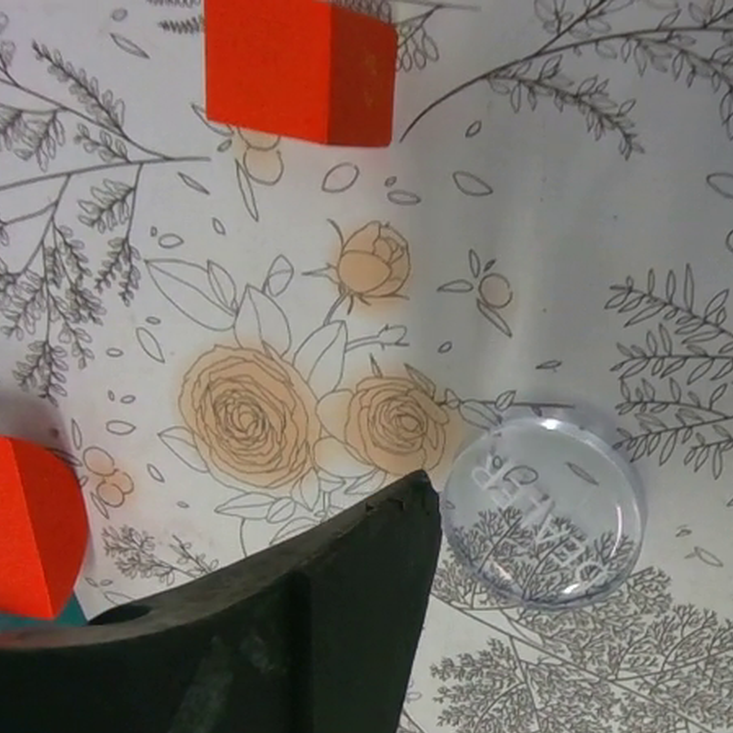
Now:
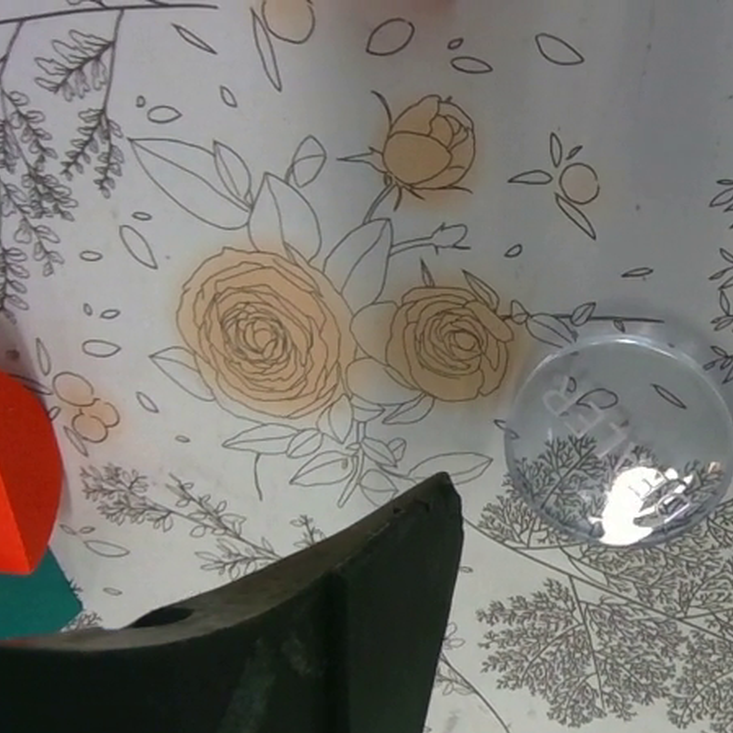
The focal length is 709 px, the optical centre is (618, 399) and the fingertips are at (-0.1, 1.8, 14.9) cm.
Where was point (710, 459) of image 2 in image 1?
[623, 531]
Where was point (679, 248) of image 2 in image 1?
[583, 344]
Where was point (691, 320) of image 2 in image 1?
[597, 406]
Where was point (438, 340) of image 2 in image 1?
[386, 422]
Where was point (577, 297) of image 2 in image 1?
[499, 386]
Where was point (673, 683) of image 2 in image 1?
out of view
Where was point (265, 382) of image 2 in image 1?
[248, 457]
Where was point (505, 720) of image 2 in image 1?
out of view
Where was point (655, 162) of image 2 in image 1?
[557, 272]
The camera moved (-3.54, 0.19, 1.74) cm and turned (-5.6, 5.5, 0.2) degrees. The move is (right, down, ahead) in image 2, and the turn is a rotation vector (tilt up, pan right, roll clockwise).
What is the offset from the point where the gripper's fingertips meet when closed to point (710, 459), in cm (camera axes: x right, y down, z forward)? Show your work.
Match in image 1: (623, 531)
Lens distortion: small
Corrected for the turn = (623, 531) rotated by (5.6, -5.5, -0.2) degrees = (555, 461)
Parallax in x = 555 - 710 = -155 px
Pixels from centre = 555 - 618 = -63 px
Depth = (focal length * move right - pixels from centre * move ahead) / parallax = (709 * (-3.54) - (-63) * 1.74) / (-155) = (-2509.86 - (-109.62)) / (-155) = -2400.24 / (-155) = 15.5 cm
Right of the camera = (x - centre x) * depth / focal length = (710 - 618) * 15.5 / 709 = 2.0 cm
Down from the camera = (y - centre y) * depth / focal length = (459 - 399) * 15.5 / 709 = 1.3 cm
From the fingertips = (right, down, depth) - fingertips = (2.0, 1.3, 15.5) - (-0.1, 1.8, 14.9) = (2.1, -0.5, 0.6) cm
Is that point where the fingertips would close? maybe
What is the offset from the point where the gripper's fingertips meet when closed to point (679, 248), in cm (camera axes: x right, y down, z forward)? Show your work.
Match in image 1: (583, 344)
Lens distortion: small
Corrected for the turn = (583, 344) rotated by (5.6, -5.5, -0.2) degrees = (513, 273)
Parallax in x = 513 - 679 = -166 px
Pixels from centre = 513 - 618 = -105 px
Depth = (focal length * move right - pixels from centre * move ahead) / parallax = (709 * (-3.54) - (-105) * 1.74) / (-166) = (-2509.86 - (-182.7)) / (-166) = -2327.16 / (-166) = 14.0 cm
Right of the camera = (x - centre x) * depth / focal length = (679 - 618) * 14.0 / 709 = 1.2 cm
Down from the camera = (y - centre y) * depth / focal length = (248 - 399) * 14.0 / 709 = -3.0 cm
From the fingertips = (right, down, depth) - fingertips = (1.2, -3.0, 14.0) - (-0.1, 1.8, 14.9) = (1.3, -4.8, -0.9) cm
Is that point where the fingertips would close? no
